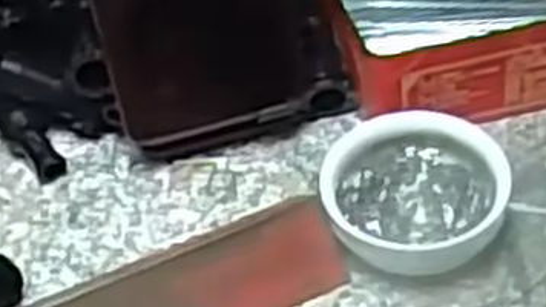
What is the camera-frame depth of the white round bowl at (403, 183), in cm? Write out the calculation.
Edge pixels: (317, 190), (512, 190)
Actual span parallel to the image plane: about 7.7 cm
Span in the image = 512 - 317 = 195 px
Focal length: about 1160 px
Depth = focal length * actual span / span in the image = 1160 * 7.7 / 195 = 45.8 cm
